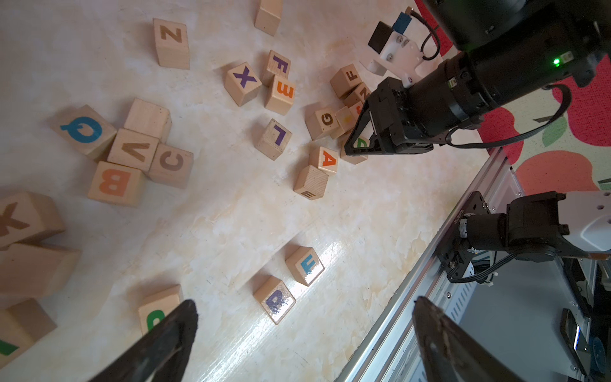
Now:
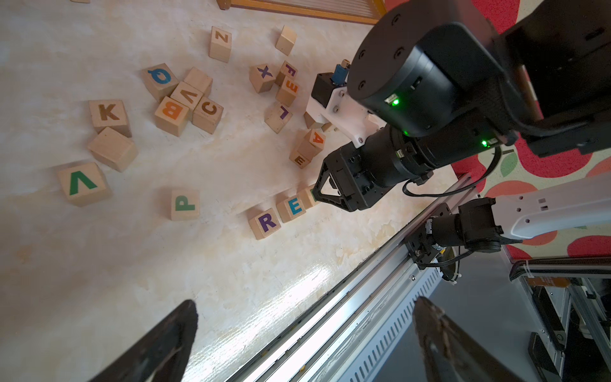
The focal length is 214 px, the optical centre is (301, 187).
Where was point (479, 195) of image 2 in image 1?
[512, 168]
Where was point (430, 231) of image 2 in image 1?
[464, 235]
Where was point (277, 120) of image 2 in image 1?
[273, 149]
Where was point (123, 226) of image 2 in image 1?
[85, 364]
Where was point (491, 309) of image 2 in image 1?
[526, 299]
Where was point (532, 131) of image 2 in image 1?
moved
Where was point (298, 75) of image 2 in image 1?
[292, 64]
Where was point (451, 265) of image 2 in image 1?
[486, 266]
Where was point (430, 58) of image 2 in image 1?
out of view
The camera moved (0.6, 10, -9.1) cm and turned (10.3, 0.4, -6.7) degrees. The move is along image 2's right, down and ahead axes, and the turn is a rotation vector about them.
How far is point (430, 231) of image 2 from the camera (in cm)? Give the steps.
Same point in image 1: (464, 235)
Lens distortion: small
With the camera's turn undone = (464, 235) rotated by (-10.3, -0.4, 6.7) degrees = (463, 298)
Parallax in y = 298 - 231 = 67 px
Pixels from centre = 298 - 187 = 111 px
Depth = (focal length · move down - pixels from centre · move ahead) / parallax = (214 · 10 - 111 · (-9.1)) / 67 = (2140 - (-1010.1)) / 67 = 3150.1 / 67 = 47.0 cm
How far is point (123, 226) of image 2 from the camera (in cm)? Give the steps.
Same point in image 1: (85, 364)
Lens distortion: small, but non-square pixels can throw off triangulation
Depth by eye ≈ 23.7 cm
